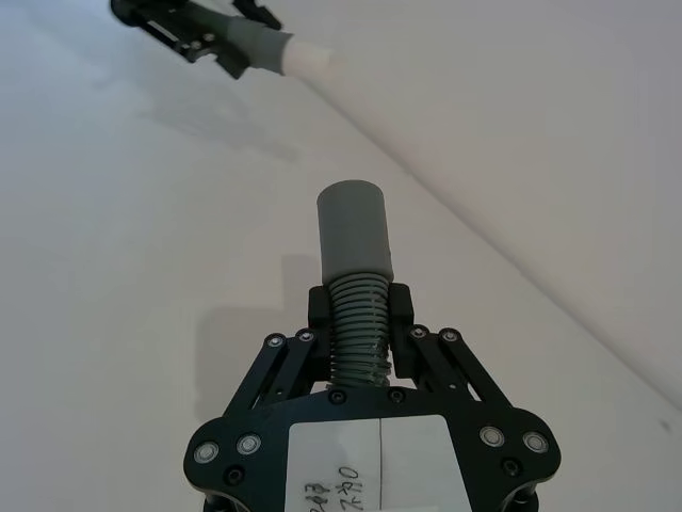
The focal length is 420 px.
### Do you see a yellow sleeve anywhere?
no

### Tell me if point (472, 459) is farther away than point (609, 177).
no

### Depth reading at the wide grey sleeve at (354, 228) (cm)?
17.2 centimetres

